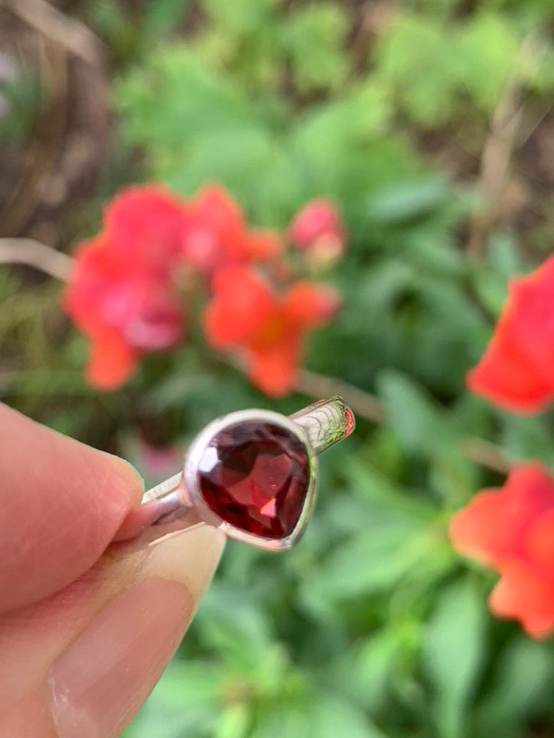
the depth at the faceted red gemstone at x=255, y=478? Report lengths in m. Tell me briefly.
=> The camera is 0.077 metres from the faceted red gemstone at x=255, y=478.
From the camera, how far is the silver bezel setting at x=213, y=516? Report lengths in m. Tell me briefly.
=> The silver bezel setting at x=213, y=516 sits about 0.077 metres away.
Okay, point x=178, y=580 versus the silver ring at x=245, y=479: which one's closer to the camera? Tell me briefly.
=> The nearer one is the silver ring at x=245, y=479.
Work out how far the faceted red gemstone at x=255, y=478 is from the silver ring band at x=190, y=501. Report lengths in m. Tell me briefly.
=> It comes to 0.005 metres.
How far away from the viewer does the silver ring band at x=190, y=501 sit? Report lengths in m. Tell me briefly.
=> The silver ring band at x=190, y=501 sits about 0.078 metres away.
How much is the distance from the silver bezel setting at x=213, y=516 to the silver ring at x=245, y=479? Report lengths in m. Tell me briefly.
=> They're about 0.003 metres apart.
